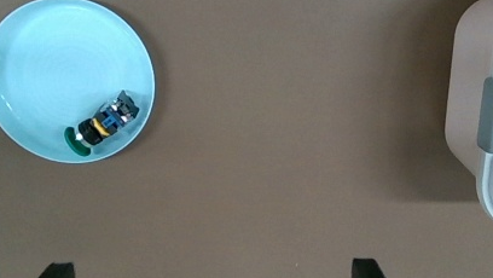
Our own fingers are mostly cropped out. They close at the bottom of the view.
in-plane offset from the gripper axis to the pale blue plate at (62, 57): Left 19.4 centimeters, then up 7.1 centimeters
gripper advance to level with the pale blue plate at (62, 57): 35.9 centimeters
